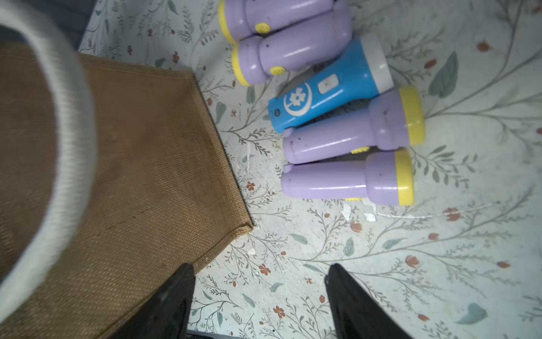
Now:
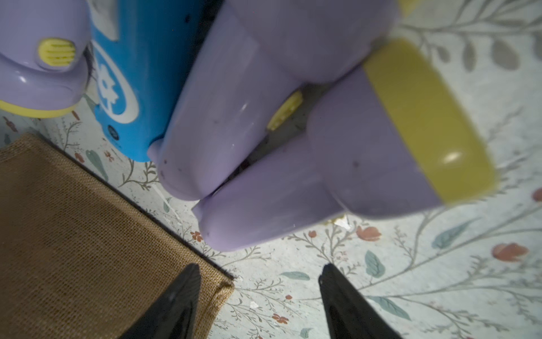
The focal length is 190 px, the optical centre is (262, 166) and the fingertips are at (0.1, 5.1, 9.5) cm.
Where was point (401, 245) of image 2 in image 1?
[368, 240]
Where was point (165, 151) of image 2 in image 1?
[302, 136]
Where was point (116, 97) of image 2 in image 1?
[298, 104]
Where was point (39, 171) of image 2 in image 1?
[185, 94]
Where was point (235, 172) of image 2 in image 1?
[325, 160]
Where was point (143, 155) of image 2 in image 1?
[279, 129]
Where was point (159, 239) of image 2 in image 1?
[225, 174]
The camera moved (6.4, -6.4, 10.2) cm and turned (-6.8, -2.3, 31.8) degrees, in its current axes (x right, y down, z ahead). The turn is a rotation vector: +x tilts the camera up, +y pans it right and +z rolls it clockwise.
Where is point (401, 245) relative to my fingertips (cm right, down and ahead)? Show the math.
Same point in image 1: (368, 240)
Lens distortion: small
With the camera's turn undone = (368, 240) rotated by (6.8, 2.3, -31.8) degrees = (393, 149)
Parallax in y = 149 − 245 = -96 px
Pixels from centre = 149 − 166 = -17 px
Depth = (focal length × move down − pixels from centre × move ahead) ÷ parallax = (190 × (-6.4) − (-17) × 10.2) ÷ (-96) = (-1216 − (-173.4)) ÷ (-96) = -1042.6 ÷ (-96) = 10.9 cm
Right of the camera ≈ 8.0 cm
Down from the camera ≈ 4.2 cm
Offset = (right, down, depth) − fingertips = (8.0, 4.2, 10.9) − (0.1, 5.1, 9.5) = (7.9, -0.9, 1.4) cm
Between the fingers? no
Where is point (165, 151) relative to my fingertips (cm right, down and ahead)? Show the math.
Same point in image 1: (302, 136)
Lens distortion: small
With the camera's turn undone = (302, 136) rotated by (6.8, 2.3, -31.8) degrees = (282, 94)
Parallax in x = 282 − 165 = 117 px
Pixels from centre = 282 − 262 = 20 px
Depth = (focal length × move right − pixels from centre × move ahead) ÷ parallax = (190 × 6.4 − 20 × 10.2) ÷ 117 = (1216 − 204) ÷ 117 = 1012 ÷ 117 = 8.6 cm
Right of the camera = (x − centre x) × depth ÷ focal length = (165 − 262) × 8.6 ÷ 190 = -4.4 cm
Down from the camera = (y − centre y) × depth ÷ focal length = (151 − 166) × 8.6 ÷ 190 = -0.7 cm
Offset = (right, down, depth) − fingertips = (-4.4, -0.7, 8.6) − (0.1, 5.1, 9.5) = (-4.5, -5.8, -0.9) cm
Between the fingers? no
